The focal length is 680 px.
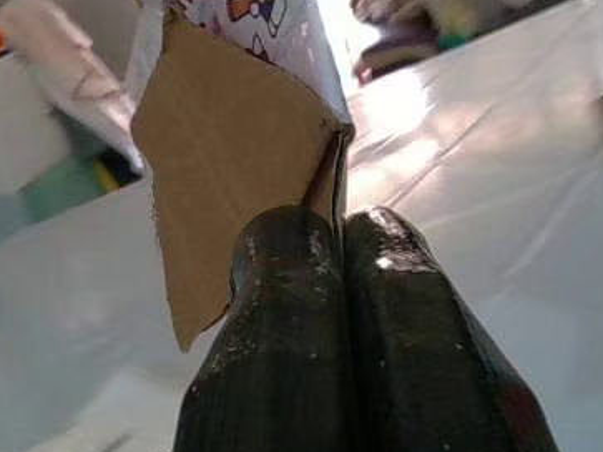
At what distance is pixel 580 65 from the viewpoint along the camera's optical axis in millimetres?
539

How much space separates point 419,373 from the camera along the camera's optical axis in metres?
0.065

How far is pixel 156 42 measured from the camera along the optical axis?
17.1 cm

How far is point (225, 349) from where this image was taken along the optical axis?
2.69 inches

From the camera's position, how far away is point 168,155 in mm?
176

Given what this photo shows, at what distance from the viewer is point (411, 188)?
46.2 centimetres

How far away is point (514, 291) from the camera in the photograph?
12.21 inches

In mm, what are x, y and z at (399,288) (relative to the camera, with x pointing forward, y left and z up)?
(73, -10, -7)

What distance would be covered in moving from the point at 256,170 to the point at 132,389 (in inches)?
10.02

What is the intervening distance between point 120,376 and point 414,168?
0.824ft

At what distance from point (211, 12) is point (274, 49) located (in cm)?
2.8

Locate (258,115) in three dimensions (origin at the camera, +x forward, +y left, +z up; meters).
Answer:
(0.129, 0.009, 0.022)

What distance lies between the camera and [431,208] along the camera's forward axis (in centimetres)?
42.0

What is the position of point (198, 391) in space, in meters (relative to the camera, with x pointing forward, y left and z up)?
(0.067, 0.011, -0.016)

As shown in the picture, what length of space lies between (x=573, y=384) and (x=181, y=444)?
21.0cm

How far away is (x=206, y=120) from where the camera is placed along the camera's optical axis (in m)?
0.154
